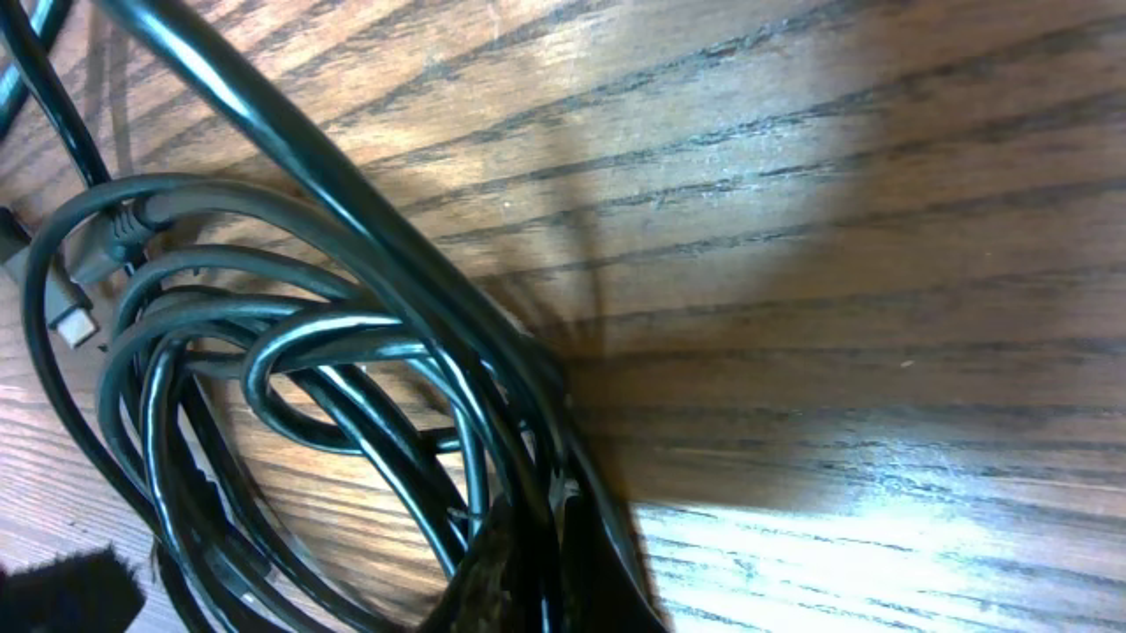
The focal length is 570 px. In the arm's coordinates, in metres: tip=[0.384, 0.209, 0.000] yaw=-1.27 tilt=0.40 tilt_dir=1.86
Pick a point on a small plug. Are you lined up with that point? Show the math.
Small plug: at (73, 322)
Spot straight below the gripper: (577, 487)
Offset right in the picture ≈ -0.136 m
Offset up in the picture ≈ 0.010 m
Picture right, in the arm's axes = (cos(yaw), sin(yaw)) = (cos(-1.27), sin(-1.27)) = (0.296, -0.955)
Picture up, in the arm's axes = (-sin(yaw), cos(yaw)) = (0.955, 0.296)
Move = offset right × picture right + offset up × picture up = -0.136 × (0.296, -0.955) + 0.010 × (0.955, 0.296) = (-0.031, 0.133) m
Target = tip + move = (0.384, 0.209) + (-0.031, 0.133) = (0.353, 0.342) m
Length of the move = √((-0.031)² + 0.133²) = 0.137 m
Lined up (within 0.02 m)? 0.137 ≥ 0.02, so no
